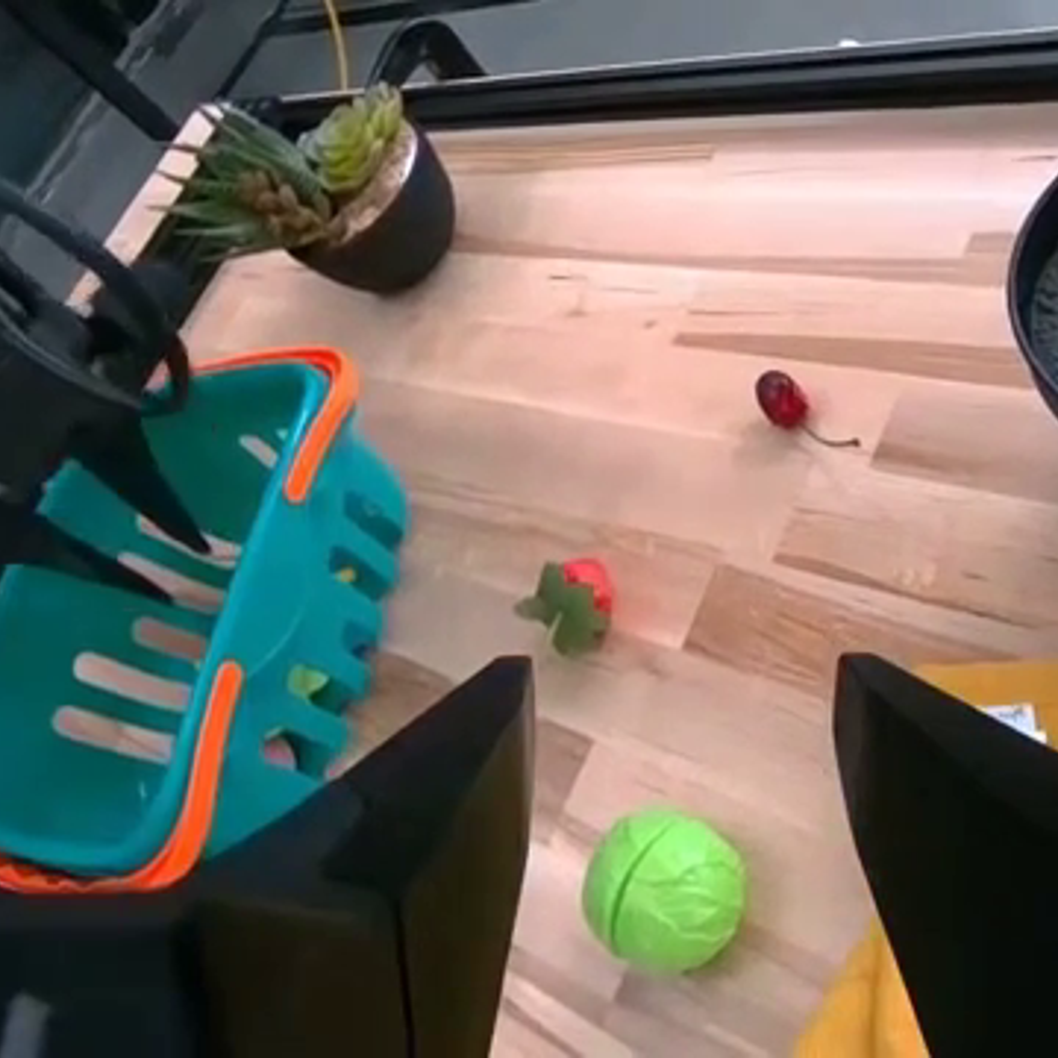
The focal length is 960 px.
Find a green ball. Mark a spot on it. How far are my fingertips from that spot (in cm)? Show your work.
Where the fingertips would meet: at (700, 692), depth ≈ 10.9 cm
Green ball: at (662, 891), depth ≈ 29.1 cm
Ahead = object depth − fingertip depth = 29.1 − 10.9 = 18.2 cm
Right of the fingertips ≈ 0.6 cm
Down from the fingertips ≈ 9.2 cm
Straight-line distance = √(ahead² + right² + down²) = √(18.2² + 0.6² + 9.2²) = 20.4 cm
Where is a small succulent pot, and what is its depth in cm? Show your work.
Location: (383, 251)
Opposite edges: (342, 280), (444, 171)
Span in the image = √((444 − 342)² + (280 − 171)²) = 149 px
Actual span ≈ 8.5 cm
Distance = focal length × actual span / span in the image = 960 × 8.5 / 149 = 54.8 cm
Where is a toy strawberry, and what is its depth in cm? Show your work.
Location: (571, 603)
Opposite edges: (542, 572), (607, 632)
Span in the image = √((607 − 542)² + (632 − 572)²) = 88 px
Actual span ≈ 3.5 cm
Distance = focal length × actual span / span in the image = 960 × 3.5 / 88 = 38.2 cm
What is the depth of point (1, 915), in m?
0.04
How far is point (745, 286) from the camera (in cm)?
44.3
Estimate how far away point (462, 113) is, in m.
0.62
